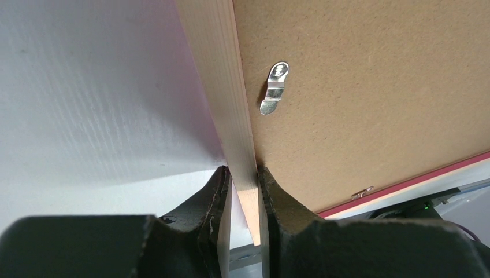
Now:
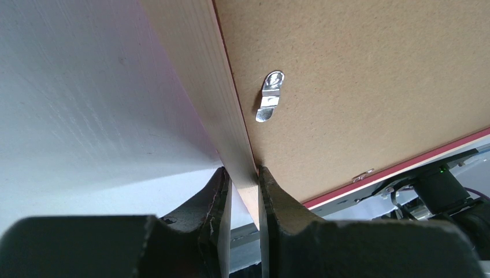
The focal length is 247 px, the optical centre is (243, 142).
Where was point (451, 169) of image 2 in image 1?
[436, 207]
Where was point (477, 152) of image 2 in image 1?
[459, 191]
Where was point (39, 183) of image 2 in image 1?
[51, 186]
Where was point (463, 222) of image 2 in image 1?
hidden
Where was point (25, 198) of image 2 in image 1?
[34, 199]
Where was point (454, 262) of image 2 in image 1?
on the gripper
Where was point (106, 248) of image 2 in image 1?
on the gripper
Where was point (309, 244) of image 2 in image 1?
on the gripper
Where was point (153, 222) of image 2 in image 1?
on the gripper
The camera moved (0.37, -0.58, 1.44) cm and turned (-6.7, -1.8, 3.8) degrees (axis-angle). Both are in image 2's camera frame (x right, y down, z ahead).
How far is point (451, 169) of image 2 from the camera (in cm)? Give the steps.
In image 1: (436, 207)
Lens distortion: too large to triangulate
Depth ≈ 48.2 cm
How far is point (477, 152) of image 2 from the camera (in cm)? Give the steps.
In image 1: (459, 191)
Lens distortion: too large to triangulate
Depth ≈ 44.9 cm
